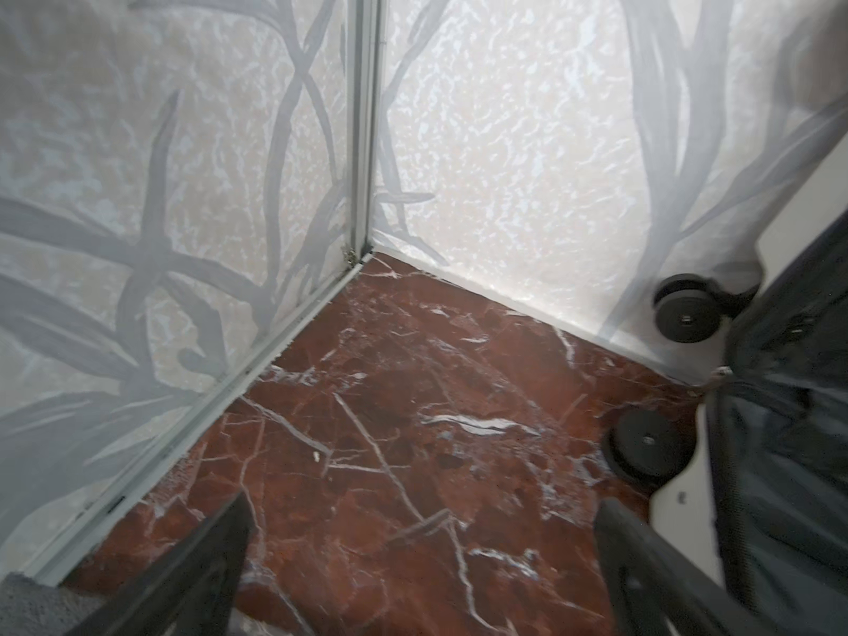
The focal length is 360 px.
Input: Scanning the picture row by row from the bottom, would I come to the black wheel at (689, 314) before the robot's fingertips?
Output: No.
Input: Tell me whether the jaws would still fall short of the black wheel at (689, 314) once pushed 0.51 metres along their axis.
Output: No
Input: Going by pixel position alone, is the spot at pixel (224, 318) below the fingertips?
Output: No.
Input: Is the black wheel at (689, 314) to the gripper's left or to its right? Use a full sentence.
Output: The side of the gripper that the black wheel at (689, 314) is on is the right.
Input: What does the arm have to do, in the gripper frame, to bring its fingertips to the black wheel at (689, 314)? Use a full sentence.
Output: You'd move 0.281 metres to the right, 0.075 metres down and 0.265 metres forward.
